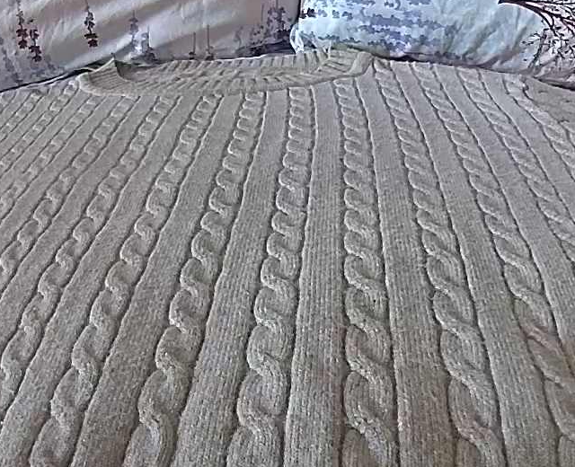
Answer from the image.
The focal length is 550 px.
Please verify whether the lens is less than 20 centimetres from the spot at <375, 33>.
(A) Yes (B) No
B
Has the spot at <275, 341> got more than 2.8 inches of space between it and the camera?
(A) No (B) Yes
B
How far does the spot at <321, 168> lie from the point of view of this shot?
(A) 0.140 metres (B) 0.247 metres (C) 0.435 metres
B
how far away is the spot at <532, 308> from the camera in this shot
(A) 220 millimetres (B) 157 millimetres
B
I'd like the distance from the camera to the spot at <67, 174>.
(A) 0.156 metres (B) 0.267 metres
B
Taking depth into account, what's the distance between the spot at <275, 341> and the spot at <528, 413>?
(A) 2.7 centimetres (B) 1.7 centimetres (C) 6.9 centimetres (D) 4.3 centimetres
C
